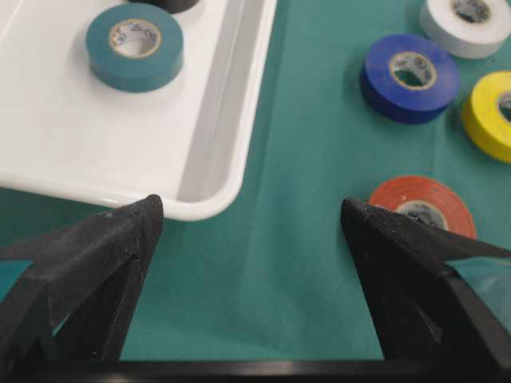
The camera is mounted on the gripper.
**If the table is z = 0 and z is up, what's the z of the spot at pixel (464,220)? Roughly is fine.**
2 centimeters.

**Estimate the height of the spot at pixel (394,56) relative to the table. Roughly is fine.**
2 centimeters.

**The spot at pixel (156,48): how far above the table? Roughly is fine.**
2 centimeters.

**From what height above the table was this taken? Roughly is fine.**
31 centimeters.

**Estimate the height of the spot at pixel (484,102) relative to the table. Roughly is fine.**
2 centimeters.

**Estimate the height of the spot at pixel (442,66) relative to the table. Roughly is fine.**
2 centimeters.

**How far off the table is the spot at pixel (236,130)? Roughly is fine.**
4 centimeters.

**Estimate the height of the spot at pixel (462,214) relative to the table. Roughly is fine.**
2 centimeters.

